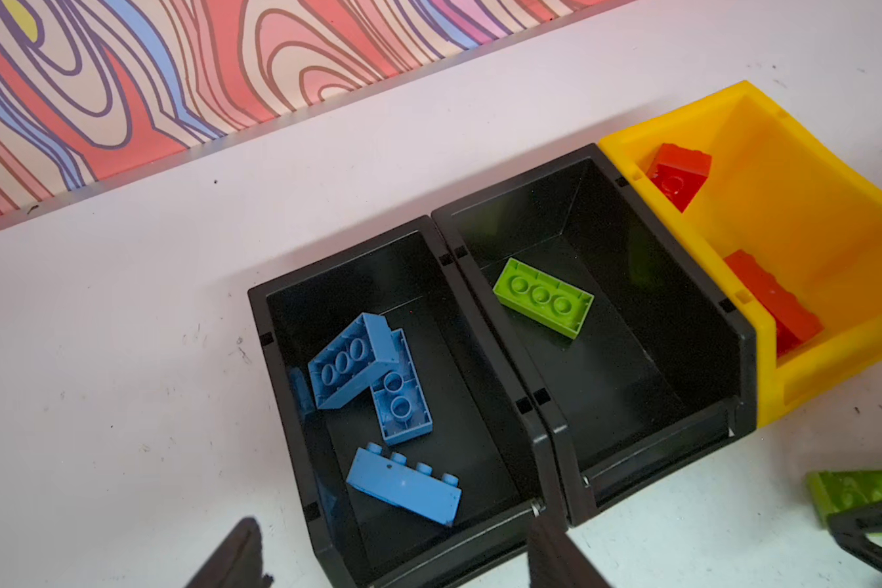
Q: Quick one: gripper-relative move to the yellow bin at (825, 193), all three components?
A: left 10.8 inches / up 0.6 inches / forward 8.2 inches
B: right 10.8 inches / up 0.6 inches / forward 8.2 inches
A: B: right 10.8 inches / up 0.6 inches / forward 8.2 inches
